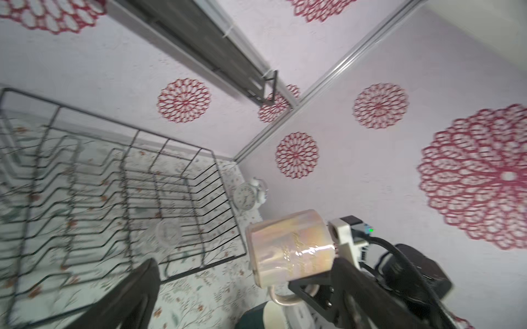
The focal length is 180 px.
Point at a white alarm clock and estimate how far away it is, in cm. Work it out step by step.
Pixel: (249, 195)
Opposite edges: (233, 203), (267, 187)
Size in pixels = √((267 − 233)² + (203 − 187)²) = 38 px
True size ≈ 15.4 cm
Depth = focal length × true size / size in pixels = 180 × 15.4 / 38 = 72.9 cm
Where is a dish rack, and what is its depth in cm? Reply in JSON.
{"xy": [96, 177], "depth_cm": 43.2}
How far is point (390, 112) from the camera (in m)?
0.685
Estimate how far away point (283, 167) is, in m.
0.911
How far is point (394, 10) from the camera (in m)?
0.681
